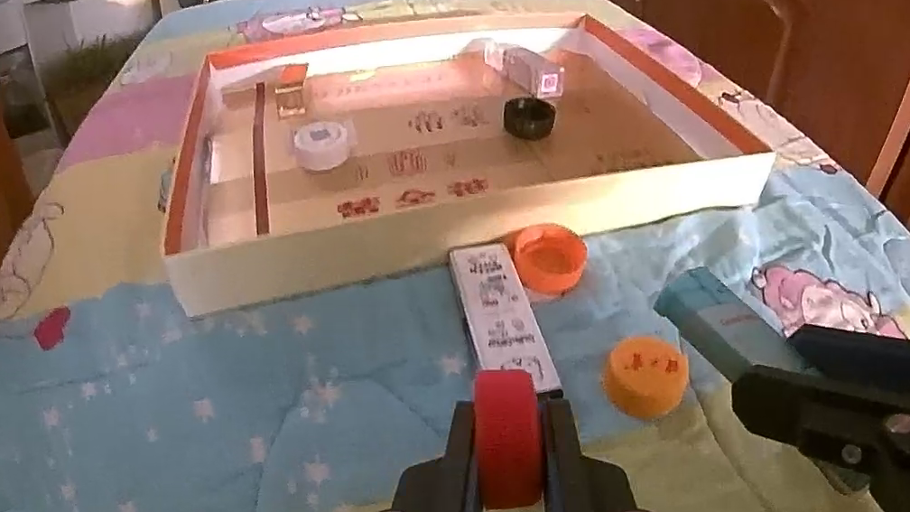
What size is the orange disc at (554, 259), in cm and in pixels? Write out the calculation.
Actual size ≈ 3.0 cm
Edges: (514, 259), (586, 259)
Size in pixels = 586 − 514 = 72 px
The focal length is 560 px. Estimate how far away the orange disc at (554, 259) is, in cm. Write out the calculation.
Depth = focal length × actual size ÷ size in pixels = 560 × 3.0 ÷ 72 = 23.3 cm
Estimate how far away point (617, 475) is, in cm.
9.5
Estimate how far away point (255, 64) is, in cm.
34.2
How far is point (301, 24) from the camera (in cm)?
46.8
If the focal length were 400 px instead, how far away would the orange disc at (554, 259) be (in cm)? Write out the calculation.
Depth = focal length × actual size ÷ size in pixels = 400 × 3.0 ÷ 72 = 16.7 cm
